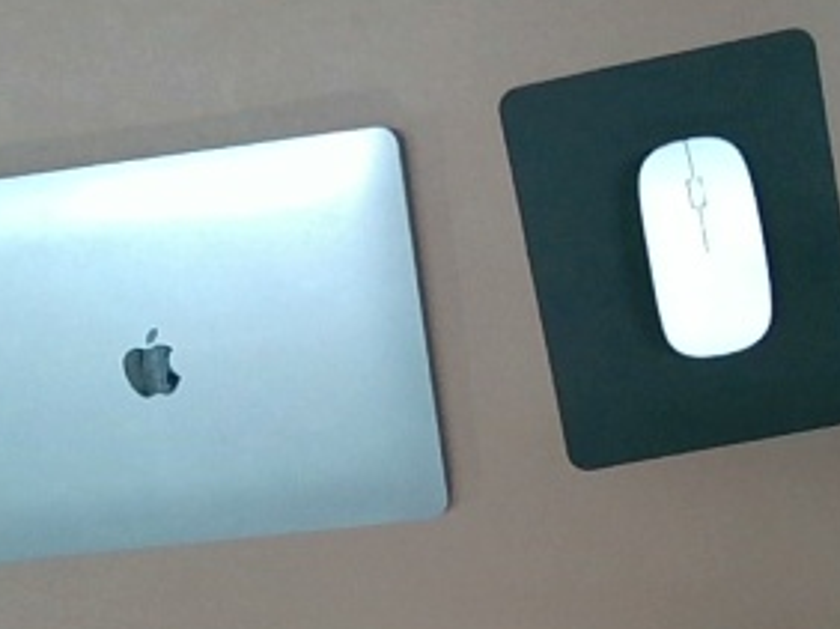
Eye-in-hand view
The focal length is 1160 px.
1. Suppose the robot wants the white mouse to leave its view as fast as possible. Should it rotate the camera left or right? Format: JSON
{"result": "left"}
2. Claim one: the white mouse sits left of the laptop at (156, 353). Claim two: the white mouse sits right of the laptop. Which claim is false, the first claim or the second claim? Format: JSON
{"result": "the first claim"}
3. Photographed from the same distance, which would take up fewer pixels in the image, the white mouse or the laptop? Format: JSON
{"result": "the white mouse"}
